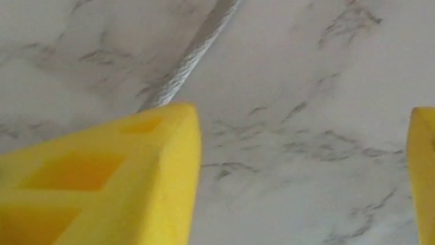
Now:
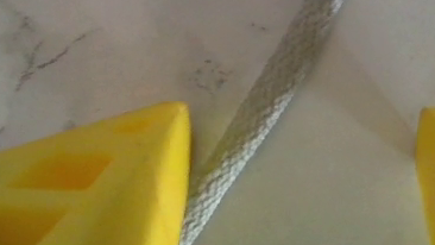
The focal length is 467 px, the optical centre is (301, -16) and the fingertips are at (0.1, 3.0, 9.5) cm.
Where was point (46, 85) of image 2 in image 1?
[92, 10]
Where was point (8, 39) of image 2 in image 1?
out of view
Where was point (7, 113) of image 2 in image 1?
[66, 26]
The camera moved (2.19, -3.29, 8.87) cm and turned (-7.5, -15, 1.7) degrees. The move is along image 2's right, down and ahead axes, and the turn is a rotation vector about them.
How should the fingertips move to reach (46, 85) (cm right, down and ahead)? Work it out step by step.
Same point in image 1: (92, 10)
Lens distortion: small
With the camera's turn undone = (92, 10) rotated by (7.5, 15, -1.7) degrees = (226, -47)
Parallax in x = 226 − 46 = 180 px
Pixels from centre = 226 − 301 = -75 px
Depth = (focal length × move right − pixels from centre × move ahead) / parallax = (467 × 2.19 − (-75) × 8.87) / 180 = (1022.73 − (-665.25)) / 180 = 1687.98 / 180 = 9.4 cm
Right of the camera = (x − centre x) × depth / focal length = (46 − 301) × 9.4 / 467 = -5.1 cm
Down from the camera = (y − centre y) × depth / focal length = (85 − (-16)) × 9.4 / 467 = 2.0 cm
Offset = (right, down, depth) − fingertips = (-5.1, 2.0, 9.4) − (0.1, 3.0, 9.5) = (-5.2, -1.0, -0.1) cm
Would closing now pinch that exact spot? no
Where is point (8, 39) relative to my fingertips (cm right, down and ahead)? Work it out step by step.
Same point in image 1: out of view, so can't triangulate
Depth by eye ≈ 9.7 cm
Right of the camera = (x − centre x) × depth / focal length = (8 − 301) × 9.7 / 467 = -6.1 cm
Down from the camera = (y − centre y) × depth / focal length = (39 − (-16)) × 9.7 / 467 = 1.1 cm
Offset = (right, down, depth) − fingertips = (-6.1, 1.1, 9.7) − (0.1, 3.0, 9.5) = (-6.2, -1.9, 0.2) cm
Would closing now pinch that exact spot? no
